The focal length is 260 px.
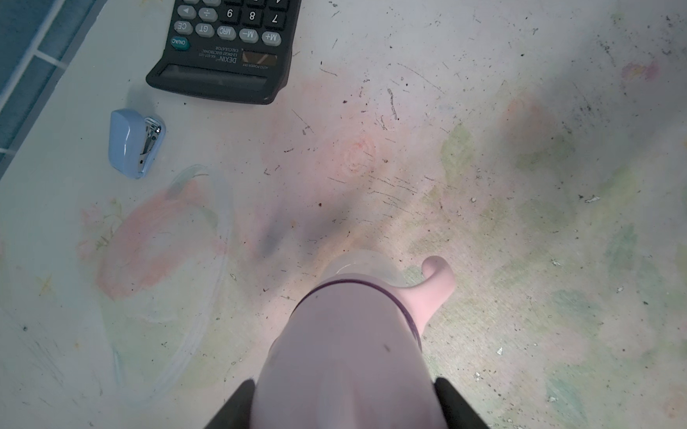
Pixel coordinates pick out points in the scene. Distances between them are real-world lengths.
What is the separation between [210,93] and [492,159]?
0.26 meters

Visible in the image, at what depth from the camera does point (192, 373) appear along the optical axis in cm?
27.5

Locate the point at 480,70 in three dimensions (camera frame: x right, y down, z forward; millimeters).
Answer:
(122, -119, 242)

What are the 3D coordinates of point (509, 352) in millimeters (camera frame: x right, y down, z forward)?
(157, 122, 238)

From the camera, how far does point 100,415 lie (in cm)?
28.9

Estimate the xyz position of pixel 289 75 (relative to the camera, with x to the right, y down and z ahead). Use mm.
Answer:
(-52, -123, 262)

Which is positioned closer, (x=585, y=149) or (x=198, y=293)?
(x=585, y=149)

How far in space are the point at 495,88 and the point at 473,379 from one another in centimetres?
25.3

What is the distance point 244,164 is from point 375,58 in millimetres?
157

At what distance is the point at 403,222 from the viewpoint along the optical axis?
250mm

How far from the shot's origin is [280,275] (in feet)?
0.86

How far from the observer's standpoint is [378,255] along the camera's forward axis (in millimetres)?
250

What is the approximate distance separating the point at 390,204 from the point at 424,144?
60 mm

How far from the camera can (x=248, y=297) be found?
26.8cm

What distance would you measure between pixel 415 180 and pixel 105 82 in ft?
1.10

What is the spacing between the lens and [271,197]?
265mm

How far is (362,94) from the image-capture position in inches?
10.01

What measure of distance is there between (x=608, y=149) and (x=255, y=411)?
0.32 meters

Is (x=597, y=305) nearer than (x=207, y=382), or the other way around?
(x=597, y=305)

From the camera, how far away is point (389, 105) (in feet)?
0.82
